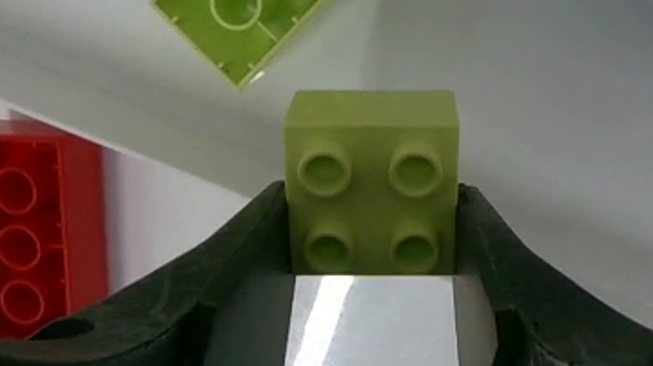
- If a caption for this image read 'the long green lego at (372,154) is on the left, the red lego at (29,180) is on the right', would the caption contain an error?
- yes
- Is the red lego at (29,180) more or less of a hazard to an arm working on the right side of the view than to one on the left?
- less
